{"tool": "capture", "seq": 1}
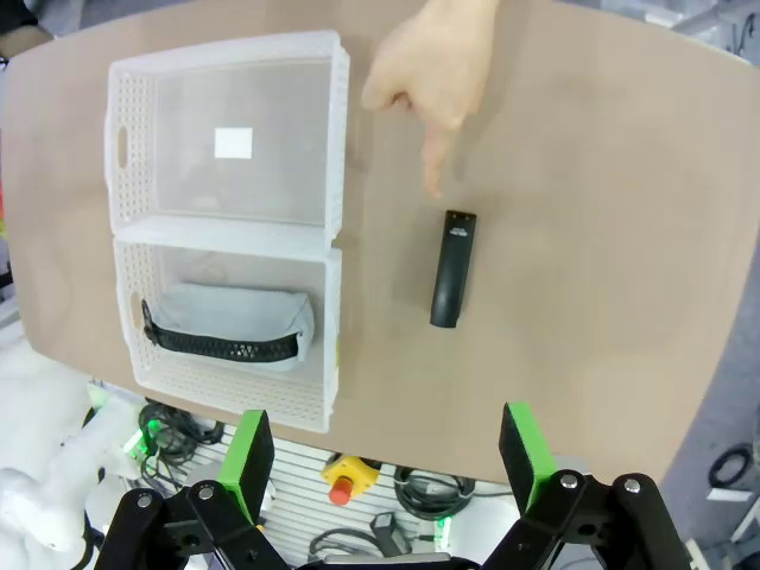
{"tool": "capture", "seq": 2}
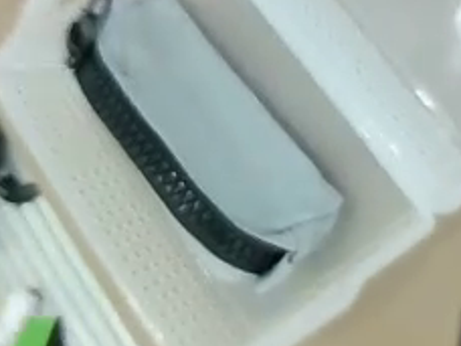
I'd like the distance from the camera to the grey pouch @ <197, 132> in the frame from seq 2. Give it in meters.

The depth at the grey pouch @ <197, 132> in the frame from seq 2 is 0.497 meters.

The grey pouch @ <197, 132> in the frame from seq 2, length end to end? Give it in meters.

The true length of the grey pouch @ <197, 132> in the frame from seq 2, not its pixel size, is 0.194 meters.

